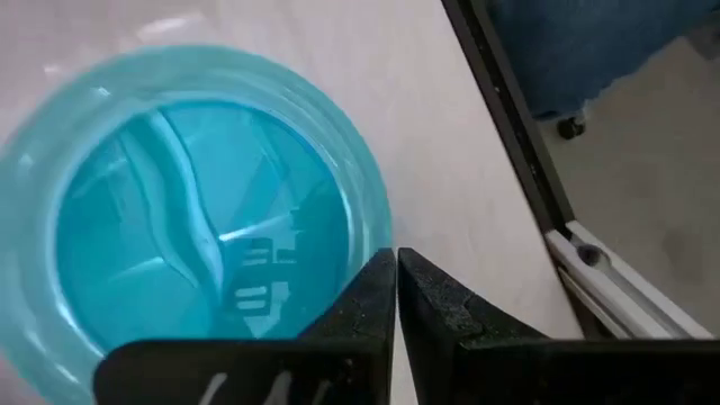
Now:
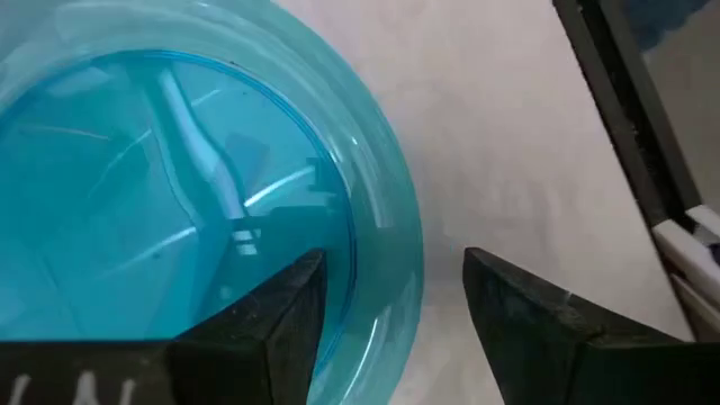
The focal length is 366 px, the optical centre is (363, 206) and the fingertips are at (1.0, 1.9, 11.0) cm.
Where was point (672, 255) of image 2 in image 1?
[557, 255]
